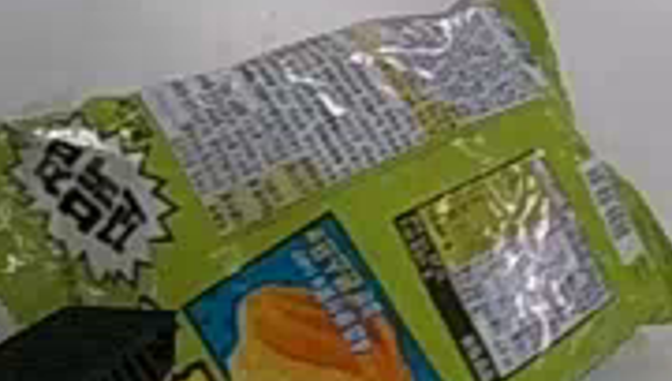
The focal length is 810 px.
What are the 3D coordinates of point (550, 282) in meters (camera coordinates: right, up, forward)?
(0.070, -0.030, 0.262)

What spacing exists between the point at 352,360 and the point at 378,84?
3.55 inches

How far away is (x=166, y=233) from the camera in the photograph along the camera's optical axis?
23.7 centimetres

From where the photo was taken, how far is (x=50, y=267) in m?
0.24

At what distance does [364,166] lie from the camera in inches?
9.91

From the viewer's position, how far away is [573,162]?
284mm

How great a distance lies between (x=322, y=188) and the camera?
0.804ft

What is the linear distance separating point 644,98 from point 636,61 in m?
0.03

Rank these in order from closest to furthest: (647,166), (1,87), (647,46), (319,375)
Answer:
(319,375) < (1,87) < (647,166) < (647,46)

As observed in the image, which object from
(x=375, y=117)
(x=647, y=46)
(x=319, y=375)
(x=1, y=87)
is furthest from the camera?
(x=647, y=46)

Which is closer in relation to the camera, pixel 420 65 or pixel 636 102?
pixel 420 65

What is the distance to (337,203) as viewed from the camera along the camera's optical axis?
0.801ft

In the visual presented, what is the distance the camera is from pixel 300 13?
388mm

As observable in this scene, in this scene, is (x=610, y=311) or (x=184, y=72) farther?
(x=184, y=72)

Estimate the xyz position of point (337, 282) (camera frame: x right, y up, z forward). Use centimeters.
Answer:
(0.2, -2.5, 23.7)

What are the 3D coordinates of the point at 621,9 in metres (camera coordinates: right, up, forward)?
(0.171, 0.108, 0.460)

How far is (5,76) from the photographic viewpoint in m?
0.33

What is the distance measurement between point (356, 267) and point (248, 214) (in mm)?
34

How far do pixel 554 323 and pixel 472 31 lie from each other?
0.11 meters

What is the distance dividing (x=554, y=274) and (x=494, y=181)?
36 millimetres

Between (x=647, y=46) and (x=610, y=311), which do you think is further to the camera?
(x=647, y=46)

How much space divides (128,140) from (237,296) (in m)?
0.06

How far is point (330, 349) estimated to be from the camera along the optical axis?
0.769 feet
